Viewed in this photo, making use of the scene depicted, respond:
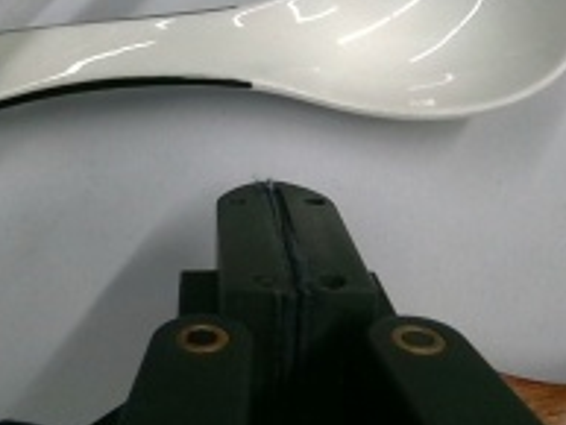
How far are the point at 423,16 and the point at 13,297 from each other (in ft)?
0.320

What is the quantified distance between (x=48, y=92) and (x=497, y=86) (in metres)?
0.085

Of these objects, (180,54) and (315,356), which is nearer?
(315,356)

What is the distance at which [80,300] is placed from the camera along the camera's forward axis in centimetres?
11.0

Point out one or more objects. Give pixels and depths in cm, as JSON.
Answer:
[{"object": "white ceramic spoon", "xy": [297, 45], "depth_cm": 12.5}]

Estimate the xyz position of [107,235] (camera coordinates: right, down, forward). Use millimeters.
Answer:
(-33, 4, 115)

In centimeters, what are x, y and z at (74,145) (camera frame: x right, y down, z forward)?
(-4.1, -1.3, 12.0)

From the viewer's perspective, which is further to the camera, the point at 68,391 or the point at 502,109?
the point at 502,109

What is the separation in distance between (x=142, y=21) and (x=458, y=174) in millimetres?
71

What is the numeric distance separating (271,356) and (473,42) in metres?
0.084

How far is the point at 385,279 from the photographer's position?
0.406 feet

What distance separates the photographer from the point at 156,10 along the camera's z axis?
135 millimetres

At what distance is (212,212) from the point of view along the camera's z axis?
0.121 meters

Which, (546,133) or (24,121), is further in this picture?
(546,133)

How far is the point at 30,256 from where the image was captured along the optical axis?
111 millimetres

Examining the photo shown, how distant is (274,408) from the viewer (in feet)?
0.262

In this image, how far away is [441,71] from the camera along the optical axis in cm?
12.9

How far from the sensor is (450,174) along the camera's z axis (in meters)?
0.135
